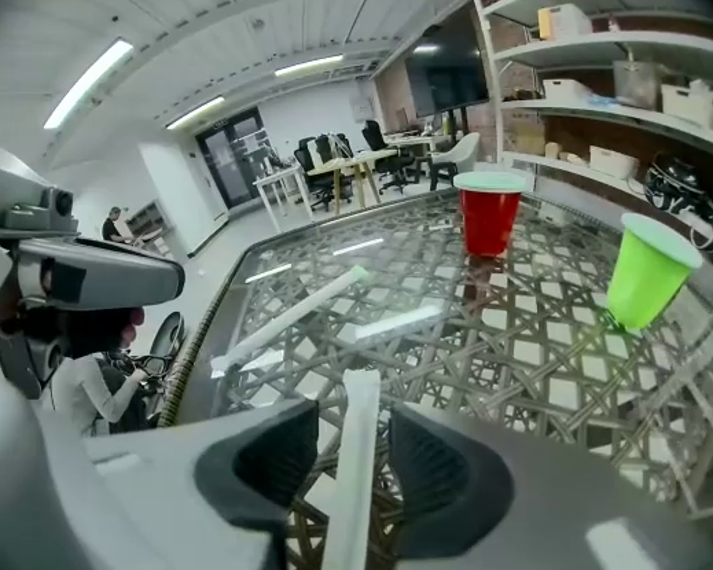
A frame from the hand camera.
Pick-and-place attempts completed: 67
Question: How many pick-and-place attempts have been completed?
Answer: 67 attempts

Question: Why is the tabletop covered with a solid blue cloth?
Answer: The tabletop is not covered with a blue cloth; it is a clear surface over a woven lattice pattern.

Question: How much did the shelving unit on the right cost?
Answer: The price of the shelving unit cannot be determined from the photo.

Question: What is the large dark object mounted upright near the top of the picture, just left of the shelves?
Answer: It is a large flat screen, such as a television or monitor.

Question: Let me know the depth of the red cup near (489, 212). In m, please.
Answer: 0.18 m

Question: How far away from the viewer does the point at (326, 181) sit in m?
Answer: 3.13 m

